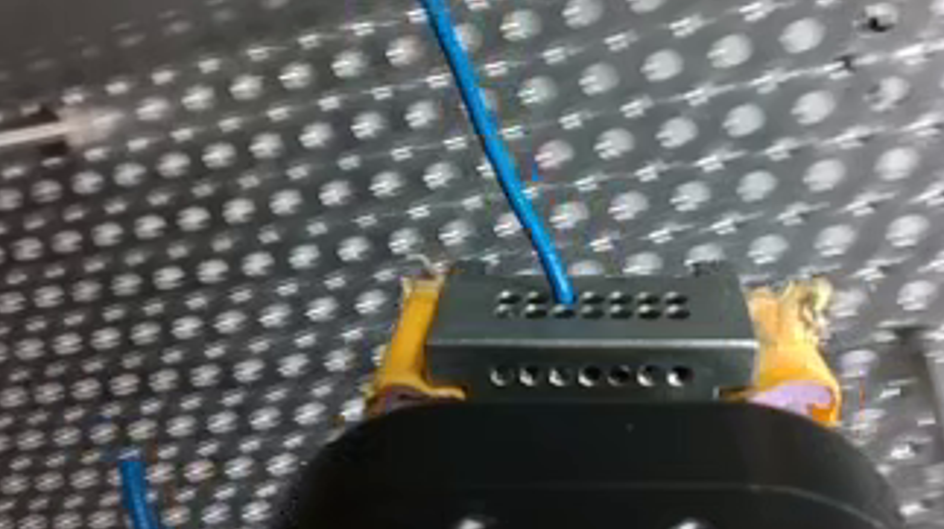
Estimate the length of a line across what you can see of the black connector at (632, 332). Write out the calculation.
Real span ≈ 4.3 cm
Edges: (428, 331), (752, 334)
Span in the image = √((752 − 428)² + (334 − 331)²) = 324 px
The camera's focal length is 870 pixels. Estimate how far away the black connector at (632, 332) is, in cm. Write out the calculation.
Depth = focal length × real span ÷ span in the image = 870 × 4.3 ÷ 324 = 11.5 cm
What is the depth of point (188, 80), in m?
0.301
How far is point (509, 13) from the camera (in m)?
0.266
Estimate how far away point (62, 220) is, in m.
0.334
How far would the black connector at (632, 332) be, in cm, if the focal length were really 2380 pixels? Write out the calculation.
Depth = focal length × real span ÷ span in the image = 2380 × 4.3 ÷ 324 = 31.6 cm
